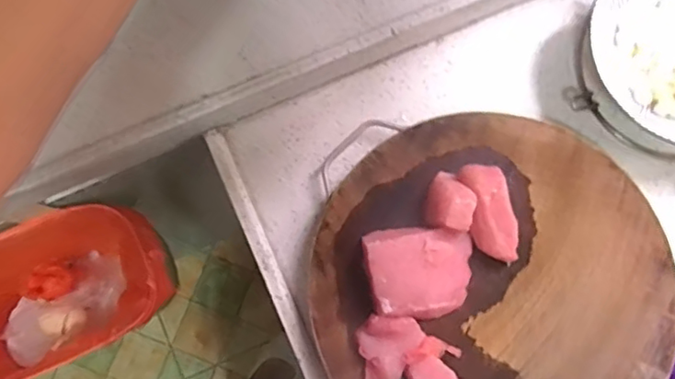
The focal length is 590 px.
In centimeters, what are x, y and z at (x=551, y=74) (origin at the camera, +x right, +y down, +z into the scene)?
(21.4, -11.6, 59.0)

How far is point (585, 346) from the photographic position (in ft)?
1.670

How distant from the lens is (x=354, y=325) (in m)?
0.509

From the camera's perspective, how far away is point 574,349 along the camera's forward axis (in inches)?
20.04

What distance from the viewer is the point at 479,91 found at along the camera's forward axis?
593 mm

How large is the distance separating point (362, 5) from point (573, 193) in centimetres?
26.1

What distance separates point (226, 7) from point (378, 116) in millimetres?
181

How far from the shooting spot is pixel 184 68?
1.818ft

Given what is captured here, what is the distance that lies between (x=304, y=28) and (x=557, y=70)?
0.256 meters

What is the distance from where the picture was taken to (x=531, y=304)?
0.516 m

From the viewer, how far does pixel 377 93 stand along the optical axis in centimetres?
59.3

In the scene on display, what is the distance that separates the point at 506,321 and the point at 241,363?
0.868 metres

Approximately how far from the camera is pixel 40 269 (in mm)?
715

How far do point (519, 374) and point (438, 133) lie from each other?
0.224m

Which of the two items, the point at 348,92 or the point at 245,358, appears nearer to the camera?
the point at 348,92

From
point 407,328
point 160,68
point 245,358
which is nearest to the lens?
point 407,328

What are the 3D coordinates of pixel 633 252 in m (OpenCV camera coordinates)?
(0.263, 0.056, 0.524)

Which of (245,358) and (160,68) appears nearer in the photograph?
(160,68)

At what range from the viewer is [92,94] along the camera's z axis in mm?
534

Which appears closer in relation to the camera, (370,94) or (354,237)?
(354,237)

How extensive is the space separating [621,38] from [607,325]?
0.890 ft

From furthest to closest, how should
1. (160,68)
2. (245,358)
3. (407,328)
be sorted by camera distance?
(245,358)
(160,68)
(407,328)

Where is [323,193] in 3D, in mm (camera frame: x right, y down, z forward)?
(-14, 4, 571)
